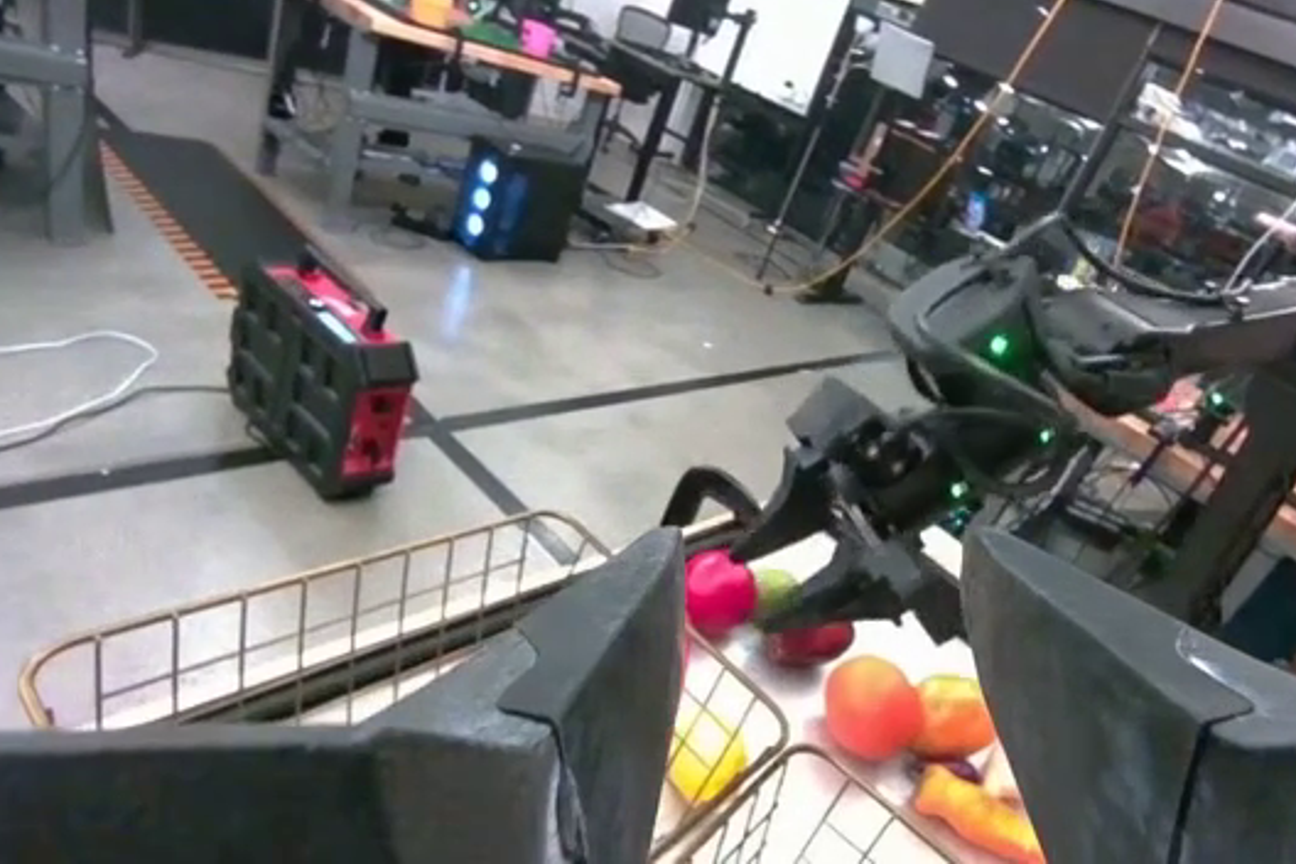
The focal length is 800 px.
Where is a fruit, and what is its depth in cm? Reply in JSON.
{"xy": [872, 695], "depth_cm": 60.4}
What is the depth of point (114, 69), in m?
3.774
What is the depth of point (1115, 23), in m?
4.432
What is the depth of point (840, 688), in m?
0.616
